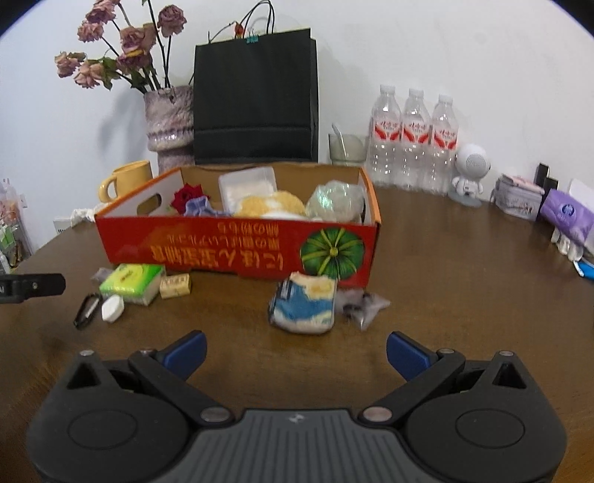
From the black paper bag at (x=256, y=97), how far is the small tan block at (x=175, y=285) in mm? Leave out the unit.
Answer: 398
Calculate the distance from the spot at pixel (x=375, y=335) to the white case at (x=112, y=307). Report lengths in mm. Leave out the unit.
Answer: 245
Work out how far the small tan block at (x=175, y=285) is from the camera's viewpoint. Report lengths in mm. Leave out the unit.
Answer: 258
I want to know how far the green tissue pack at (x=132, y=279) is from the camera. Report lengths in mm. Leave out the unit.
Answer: 250
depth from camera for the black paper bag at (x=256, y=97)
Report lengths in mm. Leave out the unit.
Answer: 454
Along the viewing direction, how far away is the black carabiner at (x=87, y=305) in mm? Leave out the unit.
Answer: 242
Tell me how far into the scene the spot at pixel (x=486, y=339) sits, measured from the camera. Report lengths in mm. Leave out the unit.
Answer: 206
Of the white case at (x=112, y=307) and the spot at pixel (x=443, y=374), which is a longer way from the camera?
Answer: white case at (x=112, y=307)
